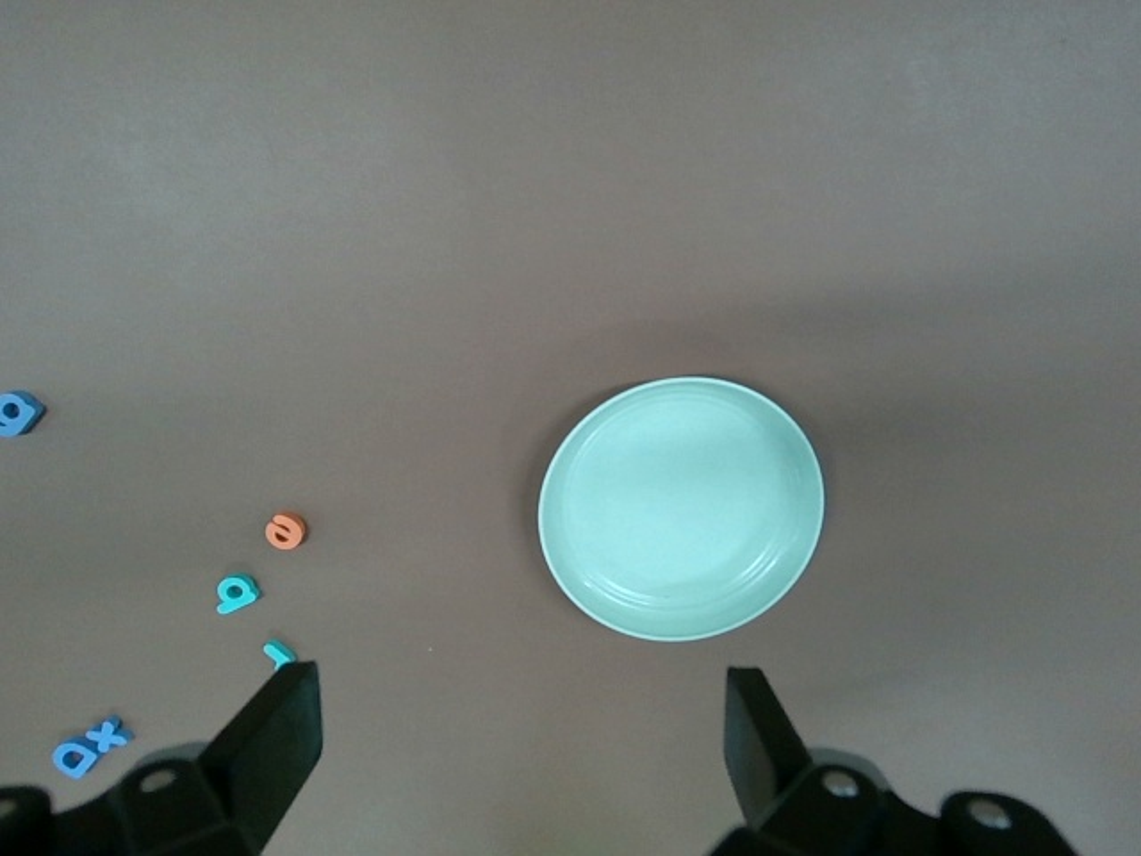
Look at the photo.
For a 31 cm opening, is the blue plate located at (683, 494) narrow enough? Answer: yes
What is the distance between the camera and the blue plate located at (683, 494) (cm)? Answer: 49.4
